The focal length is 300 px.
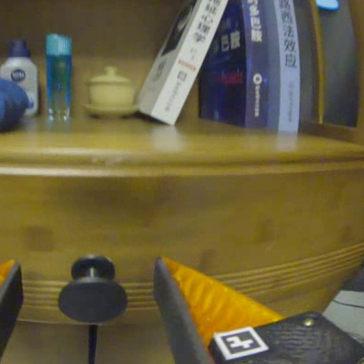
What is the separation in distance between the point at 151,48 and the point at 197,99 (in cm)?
13.6

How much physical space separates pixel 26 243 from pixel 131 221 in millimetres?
69

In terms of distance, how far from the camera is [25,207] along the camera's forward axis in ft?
0.539

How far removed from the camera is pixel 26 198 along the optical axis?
163 mm

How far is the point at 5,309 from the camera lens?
3.96 inches

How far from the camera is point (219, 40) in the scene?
43.0cm

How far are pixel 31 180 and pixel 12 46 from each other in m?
0.359

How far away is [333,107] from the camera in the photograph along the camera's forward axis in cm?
74.2

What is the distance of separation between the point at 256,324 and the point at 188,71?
34.0 centimetres

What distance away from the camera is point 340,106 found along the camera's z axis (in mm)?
750

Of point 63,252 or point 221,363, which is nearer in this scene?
point 221,363

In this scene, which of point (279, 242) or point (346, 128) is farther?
point (346, 128)

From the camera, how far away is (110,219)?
18.1cm

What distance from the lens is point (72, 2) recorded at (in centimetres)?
43.0

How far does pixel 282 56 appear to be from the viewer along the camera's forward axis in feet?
1.145

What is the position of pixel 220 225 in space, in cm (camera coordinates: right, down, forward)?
(2.7, 3.4, 20.6)

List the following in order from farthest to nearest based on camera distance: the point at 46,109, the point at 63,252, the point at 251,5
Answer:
the point at 46,109 → the point at 251,5 → the point at 63,252

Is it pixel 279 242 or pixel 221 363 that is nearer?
pixel 221 363

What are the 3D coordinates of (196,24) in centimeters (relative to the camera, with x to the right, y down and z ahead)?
(3.3, -23.0, 34.8)

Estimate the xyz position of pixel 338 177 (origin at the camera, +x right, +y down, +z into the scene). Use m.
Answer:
(0.135, 0.000, 0.234)

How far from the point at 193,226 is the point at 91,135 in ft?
0.402

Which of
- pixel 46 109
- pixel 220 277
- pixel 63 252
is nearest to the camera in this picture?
pixel 63 252

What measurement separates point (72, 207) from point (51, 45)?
33.5 centimetres
